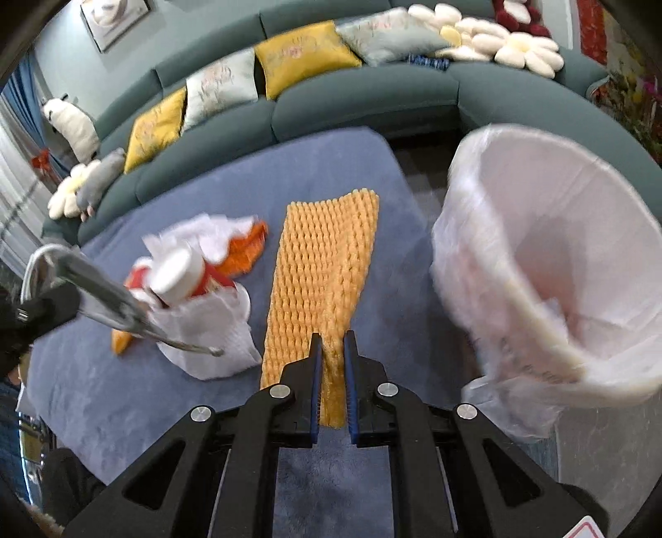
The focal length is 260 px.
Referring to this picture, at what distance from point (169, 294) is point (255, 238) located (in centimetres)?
13.3

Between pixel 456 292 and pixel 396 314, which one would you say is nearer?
pixel 456 292

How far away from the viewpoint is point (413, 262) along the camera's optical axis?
22.7 cm

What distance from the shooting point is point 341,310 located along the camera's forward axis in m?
0.12

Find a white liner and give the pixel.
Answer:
[559, 256]

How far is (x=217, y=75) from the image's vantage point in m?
0.85

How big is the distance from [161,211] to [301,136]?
561 millimetres

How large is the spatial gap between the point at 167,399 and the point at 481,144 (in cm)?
38.0

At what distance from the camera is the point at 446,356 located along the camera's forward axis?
0.17 meters

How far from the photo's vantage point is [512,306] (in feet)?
0.30

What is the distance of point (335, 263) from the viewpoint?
0.456ft

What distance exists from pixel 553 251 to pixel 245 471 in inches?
14.36

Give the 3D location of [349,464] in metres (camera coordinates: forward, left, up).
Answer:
(0.148, -0.011, -0.133)

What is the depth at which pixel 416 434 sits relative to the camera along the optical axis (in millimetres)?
57

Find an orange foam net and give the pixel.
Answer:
(322, 281)

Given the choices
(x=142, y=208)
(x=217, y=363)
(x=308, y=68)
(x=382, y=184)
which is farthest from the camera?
(x=308, y=68)

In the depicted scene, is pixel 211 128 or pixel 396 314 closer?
pixel 396 314

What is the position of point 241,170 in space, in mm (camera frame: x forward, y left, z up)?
(423, 170, 198)

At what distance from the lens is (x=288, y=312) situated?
0.457 feet
